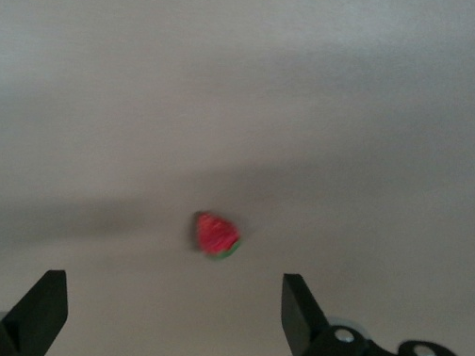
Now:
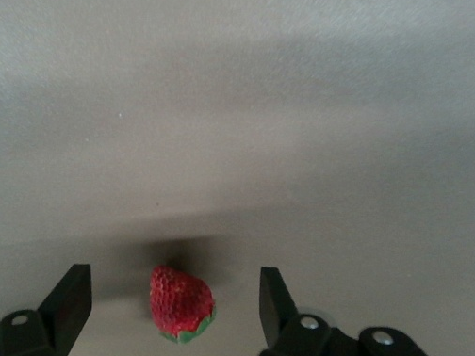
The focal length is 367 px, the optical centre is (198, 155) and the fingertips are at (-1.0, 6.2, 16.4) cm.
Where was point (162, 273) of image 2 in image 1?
[204, 215]
